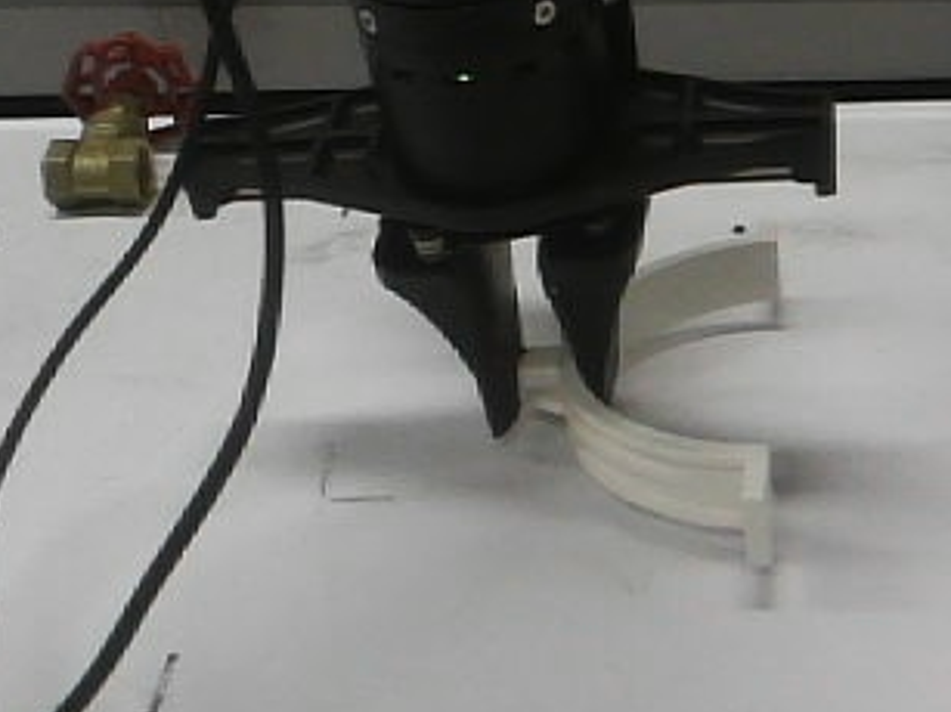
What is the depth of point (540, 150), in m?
0.347
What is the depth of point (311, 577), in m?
0.373
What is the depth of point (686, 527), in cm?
38.5
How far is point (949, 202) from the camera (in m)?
0.570
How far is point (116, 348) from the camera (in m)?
0.479
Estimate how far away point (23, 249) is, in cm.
54.5
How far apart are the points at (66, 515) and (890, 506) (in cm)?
21.5
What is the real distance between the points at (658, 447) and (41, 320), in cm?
23.8
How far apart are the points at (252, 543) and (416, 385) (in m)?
0.084
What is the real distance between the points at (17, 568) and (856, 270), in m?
0.277
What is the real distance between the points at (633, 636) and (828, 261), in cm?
20.4
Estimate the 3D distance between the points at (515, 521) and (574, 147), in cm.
10.5
